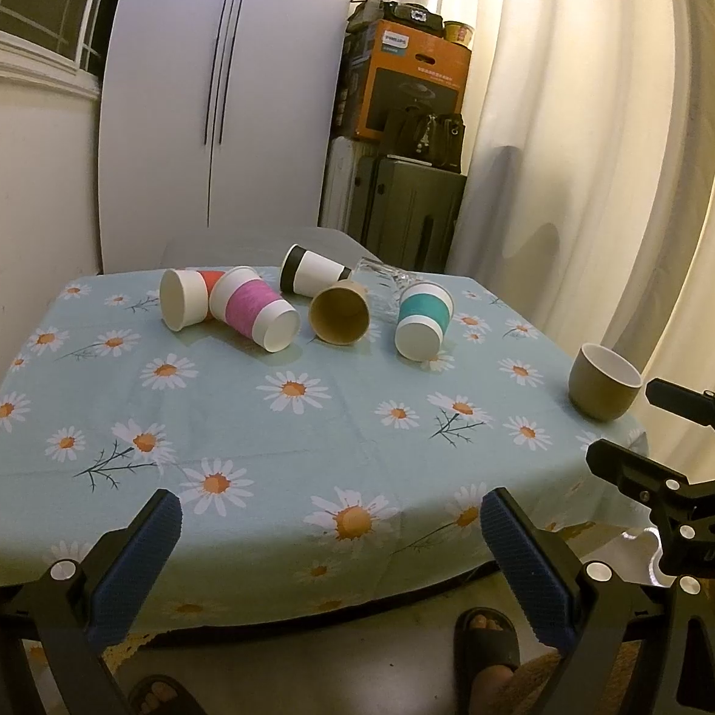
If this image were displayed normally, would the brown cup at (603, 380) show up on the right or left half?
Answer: right
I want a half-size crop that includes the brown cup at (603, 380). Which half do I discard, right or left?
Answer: left
